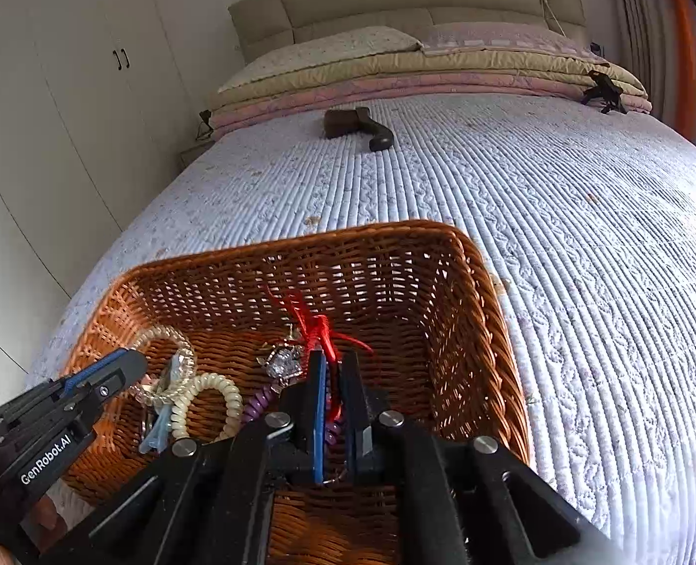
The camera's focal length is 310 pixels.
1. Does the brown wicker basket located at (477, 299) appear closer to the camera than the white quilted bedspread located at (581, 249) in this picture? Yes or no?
yes
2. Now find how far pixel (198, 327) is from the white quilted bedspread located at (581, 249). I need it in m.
0.349
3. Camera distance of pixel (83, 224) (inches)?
33.6
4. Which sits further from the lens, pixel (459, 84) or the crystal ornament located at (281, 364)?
pixel (459, 84)
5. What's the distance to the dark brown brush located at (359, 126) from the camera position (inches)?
21.9
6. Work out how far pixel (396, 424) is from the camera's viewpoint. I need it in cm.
7.7
